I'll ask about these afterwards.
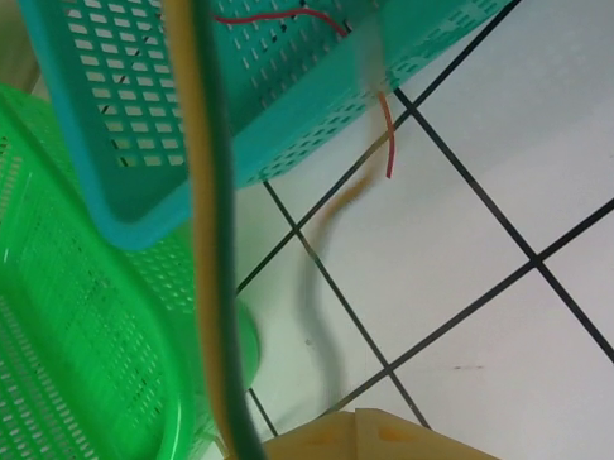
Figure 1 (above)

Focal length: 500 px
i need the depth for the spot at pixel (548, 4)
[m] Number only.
0.219
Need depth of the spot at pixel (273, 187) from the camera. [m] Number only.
0.317
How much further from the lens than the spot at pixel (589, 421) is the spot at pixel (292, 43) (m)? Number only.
0.093
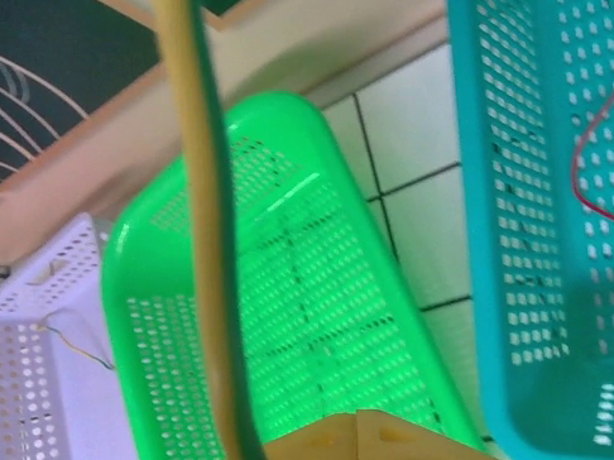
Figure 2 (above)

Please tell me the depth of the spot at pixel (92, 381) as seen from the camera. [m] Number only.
0.608
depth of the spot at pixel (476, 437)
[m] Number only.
0.252
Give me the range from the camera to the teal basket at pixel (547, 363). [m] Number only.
0.276
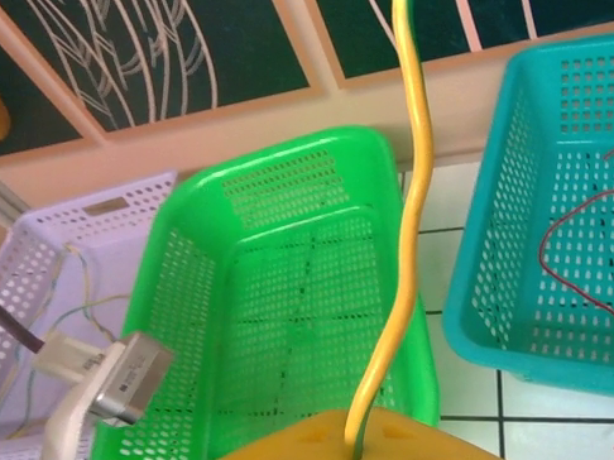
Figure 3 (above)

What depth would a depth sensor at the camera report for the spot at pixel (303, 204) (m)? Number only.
0.587
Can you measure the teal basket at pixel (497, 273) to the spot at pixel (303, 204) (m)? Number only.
0.261
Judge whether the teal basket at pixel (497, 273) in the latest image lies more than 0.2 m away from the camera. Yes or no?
yes
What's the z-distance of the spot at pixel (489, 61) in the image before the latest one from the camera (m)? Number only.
0.287
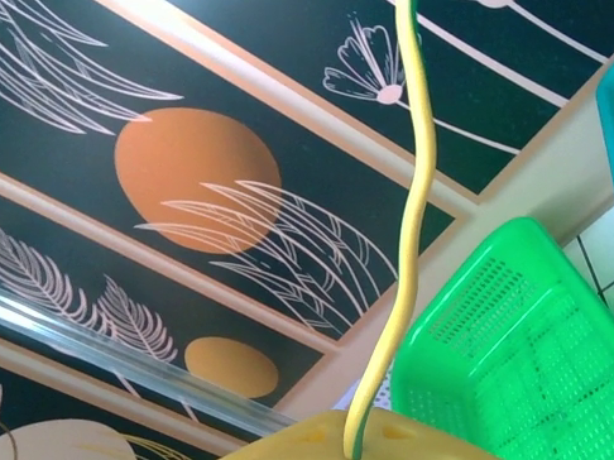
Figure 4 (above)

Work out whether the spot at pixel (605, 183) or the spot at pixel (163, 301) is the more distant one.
spot at pixel (163, 301)
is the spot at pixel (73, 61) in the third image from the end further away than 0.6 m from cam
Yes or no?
no
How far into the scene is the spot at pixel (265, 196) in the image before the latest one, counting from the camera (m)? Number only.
0.585
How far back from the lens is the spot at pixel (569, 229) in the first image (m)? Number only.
0.215
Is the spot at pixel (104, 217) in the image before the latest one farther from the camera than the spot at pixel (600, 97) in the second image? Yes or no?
yes
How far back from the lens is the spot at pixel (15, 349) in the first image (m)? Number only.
0.466
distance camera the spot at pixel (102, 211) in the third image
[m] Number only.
0.691
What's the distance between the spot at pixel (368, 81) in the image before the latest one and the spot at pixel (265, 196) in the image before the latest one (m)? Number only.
0.173
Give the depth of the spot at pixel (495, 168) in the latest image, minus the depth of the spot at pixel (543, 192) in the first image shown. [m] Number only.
0.366
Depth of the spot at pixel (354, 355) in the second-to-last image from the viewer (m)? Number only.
0.455
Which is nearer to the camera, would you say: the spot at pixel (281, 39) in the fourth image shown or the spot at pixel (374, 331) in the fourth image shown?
spot at pixel (281, 39) in the fourth image shown
